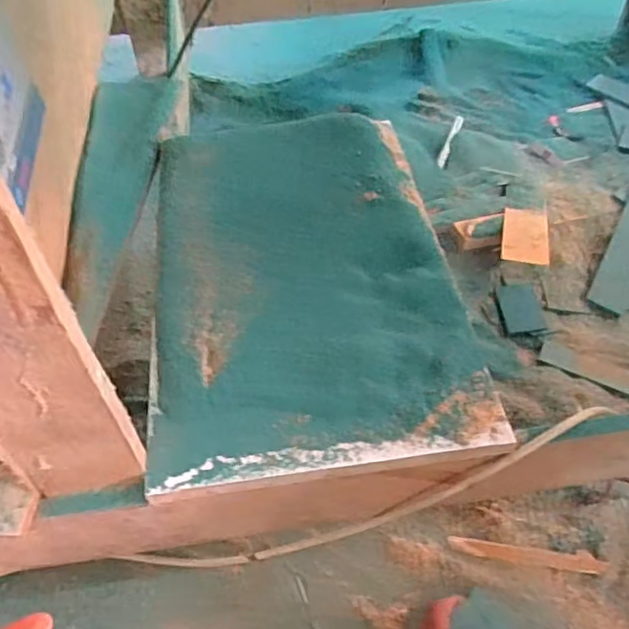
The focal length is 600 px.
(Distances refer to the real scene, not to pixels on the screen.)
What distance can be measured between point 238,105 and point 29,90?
66.7 centimetres

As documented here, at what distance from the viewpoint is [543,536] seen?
60.4cm

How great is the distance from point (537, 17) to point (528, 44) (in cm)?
16.0

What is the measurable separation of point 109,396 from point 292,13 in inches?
38.65

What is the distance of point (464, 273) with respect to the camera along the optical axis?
78.5 centimetres

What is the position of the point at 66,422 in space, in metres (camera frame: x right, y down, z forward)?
(-0.161, 0.070, 0.387)

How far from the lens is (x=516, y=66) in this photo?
116.8cm

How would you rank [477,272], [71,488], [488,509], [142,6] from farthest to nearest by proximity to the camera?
[142,6]
[477,272]
[488,509]
[71,488]

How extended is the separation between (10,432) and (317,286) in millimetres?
281

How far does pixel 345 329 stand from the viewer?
1.727 feet

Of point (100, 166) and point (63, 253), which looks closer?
point (63, 253)

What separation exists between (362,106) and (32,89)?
64.3 centimetres

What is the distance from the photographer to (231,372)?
1.659 feet

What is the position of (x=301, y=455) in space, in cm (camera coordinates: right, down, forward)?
(-1.0, 10.8, 45.8)

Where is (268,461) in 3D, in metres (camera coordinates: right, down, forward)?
(-0.035, 0.112, 0.455)

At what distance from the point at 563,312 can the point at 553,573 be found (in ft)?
1.112

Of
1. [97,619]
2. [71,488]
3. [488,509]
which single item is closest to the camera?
[71,488]

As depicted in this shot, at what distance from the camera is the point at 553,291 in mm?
803

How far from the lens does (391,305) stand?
0.541 metres

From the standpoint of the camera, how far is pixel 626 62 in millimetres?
1185

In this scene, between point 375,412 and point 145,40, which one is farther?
point 145,40

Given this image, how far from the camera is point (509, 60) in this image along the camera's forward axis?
1161 mm

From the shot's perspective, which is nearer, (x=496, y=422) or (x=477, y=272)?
(x=496, y=422)
